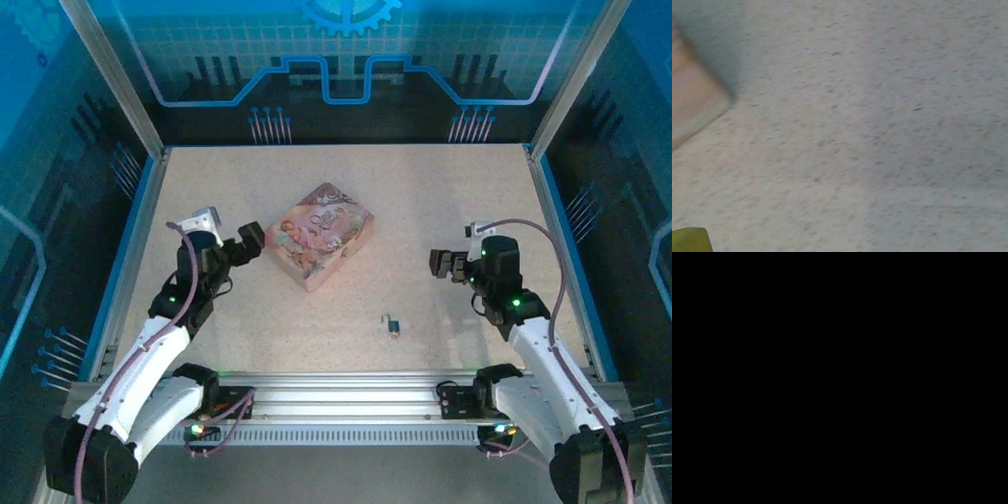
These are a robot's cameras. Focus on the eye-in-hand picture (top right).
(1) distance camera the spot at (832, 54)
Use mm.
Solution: The spot at (832, 54) sits about 335 mm away.
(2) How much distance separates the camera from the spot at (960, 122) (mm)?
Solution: Approximately 268 mm.
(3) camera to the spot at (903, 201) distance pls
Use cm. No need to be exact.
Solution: Roughly 25 cm from the viewpoint.
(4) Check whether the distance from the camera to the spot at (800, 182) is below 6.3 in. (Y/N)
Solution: N
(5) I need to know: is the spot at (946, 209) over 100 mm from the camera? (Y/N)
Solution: Y
